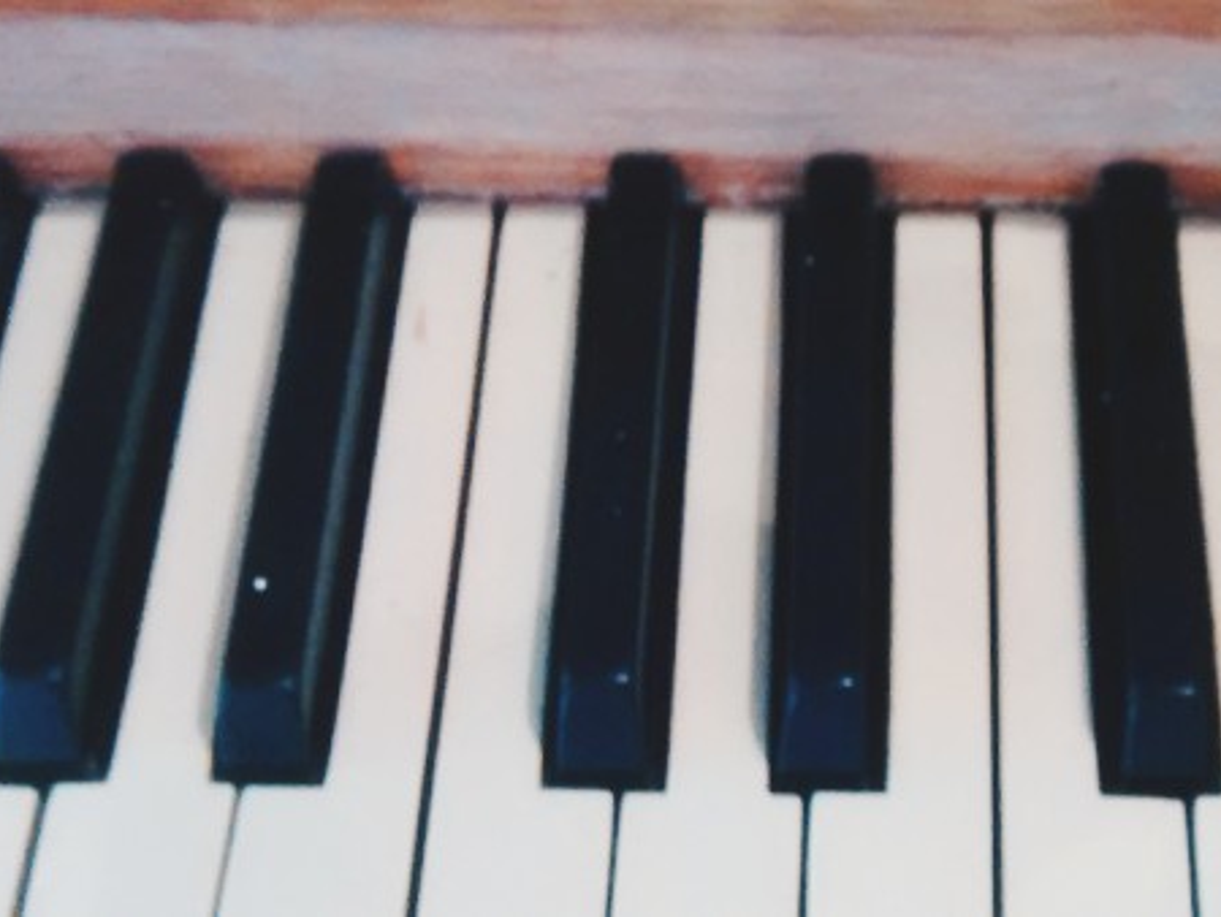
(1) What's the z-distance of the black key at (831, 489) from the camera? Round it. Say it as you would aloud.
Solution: Fifty-three centimetres.
